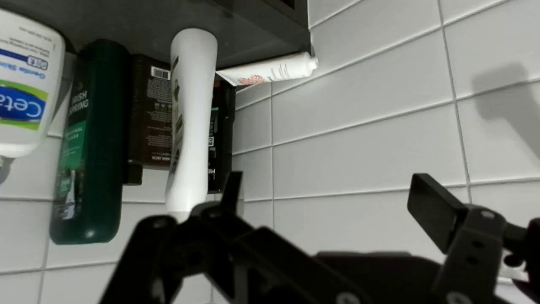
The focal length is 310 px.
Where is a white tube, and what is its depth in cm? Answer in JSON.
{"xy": [270, 69], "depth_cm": 38.3}
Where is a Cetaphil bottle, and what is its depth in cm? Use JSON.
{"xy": [25, 88], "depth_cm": 30.1}
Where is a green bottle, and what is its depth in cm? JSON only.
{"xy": [90, 143], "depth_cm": 32.1}
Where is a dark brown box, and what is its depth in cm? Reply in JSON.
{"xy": [152, 109], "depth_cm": 38.4}
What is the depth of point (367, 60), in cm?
35.3
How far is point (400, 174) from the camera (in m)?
0.308
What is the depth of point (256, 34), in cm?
34.6
